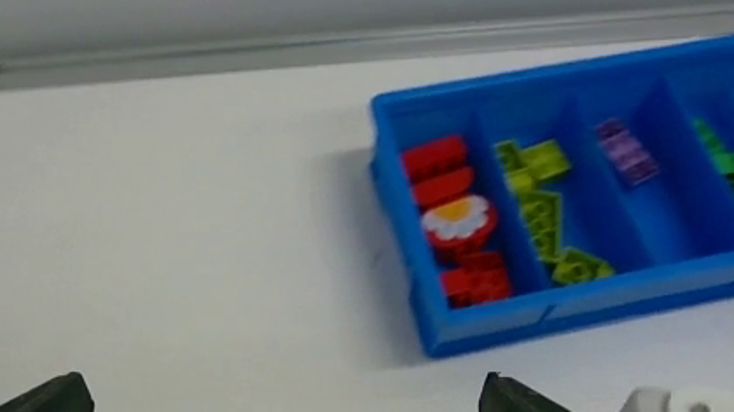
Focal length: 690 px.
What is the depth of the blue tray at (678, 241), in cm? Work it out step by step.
Real size ≈ 20.4 cm
Edge pixels: (595, 60), (648, 313)
Apparent size = √((648 - 595)² + (313 - 60)²) = 258 px
Distance from the camera = focal length × real size / apparent size = 690 × 20.4 / 258 = 54.6 cm
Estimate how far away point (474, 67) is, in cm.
65.2
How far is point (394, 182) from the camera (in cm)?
49.7
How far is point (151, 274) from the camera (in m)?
0.560
